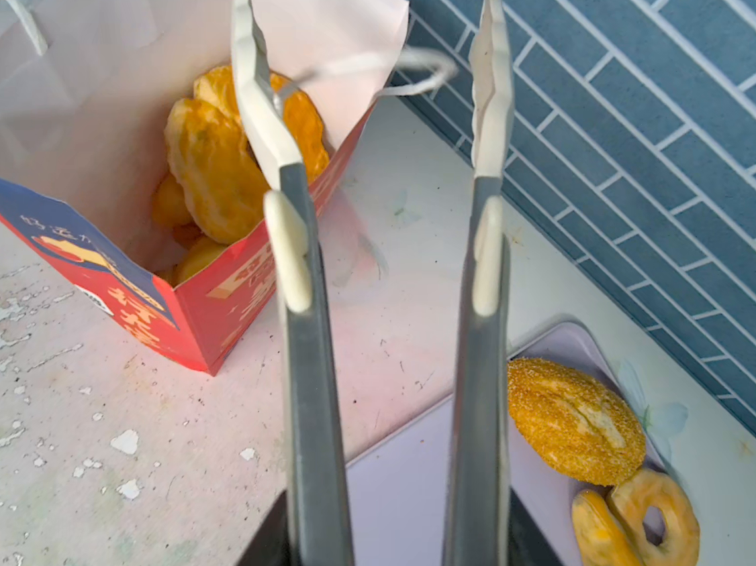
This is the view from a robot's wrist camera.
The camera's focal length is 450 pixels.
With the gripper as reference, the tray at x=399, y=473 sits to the right.
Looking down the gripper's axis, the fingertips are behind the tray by 24cm.
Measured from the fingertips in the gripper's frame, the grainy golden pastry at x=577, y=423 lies 19cm to the right, 25cm down and 26cm forward.
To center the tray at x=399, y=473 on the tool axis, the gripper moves 1cm to the right and 29cm down.
